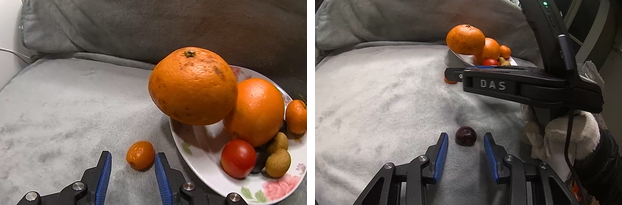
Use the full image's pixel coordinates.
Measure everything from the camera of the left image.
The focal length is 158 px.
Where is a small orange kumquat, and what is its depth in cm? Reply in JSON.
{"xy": [139, 154], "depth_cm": 13.6}
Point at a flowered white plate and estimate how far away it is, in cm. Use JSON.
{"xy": [255, 195], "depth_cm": 8.2}
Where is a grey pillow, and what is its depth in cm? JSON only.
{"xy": [156, 5], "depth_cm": 16.5}
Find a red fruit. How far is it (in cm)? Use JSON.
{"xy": [237, 158], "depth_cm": 9.9}
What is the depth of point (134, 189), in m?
0.131
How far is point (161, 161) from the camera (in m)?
0.105
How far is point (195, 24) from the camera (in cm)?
15.9
